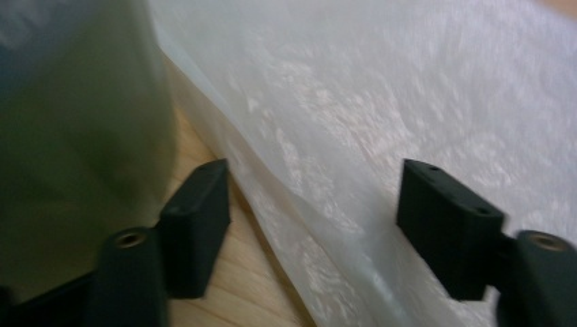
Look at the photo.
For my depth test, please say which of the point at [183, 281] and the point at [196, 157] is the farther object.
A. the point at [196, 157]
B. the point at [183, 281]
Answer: A
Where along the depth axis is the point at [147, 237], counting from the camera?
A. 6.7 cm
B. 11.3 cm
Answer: A
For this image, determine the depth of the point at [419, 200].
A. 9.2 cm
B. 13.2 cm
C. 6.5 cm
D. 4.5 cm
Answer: A
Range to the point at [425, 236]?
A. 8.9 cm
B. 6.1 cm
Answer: A
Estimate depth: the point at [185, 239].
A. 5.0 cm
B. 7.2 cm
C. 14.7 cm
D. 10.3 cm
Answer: B
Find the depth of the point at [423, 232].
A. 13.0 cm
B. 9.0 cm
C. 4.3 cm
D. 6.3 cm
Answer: B
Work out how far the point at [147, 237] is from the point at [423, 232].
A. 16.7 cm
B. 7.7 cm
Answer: B
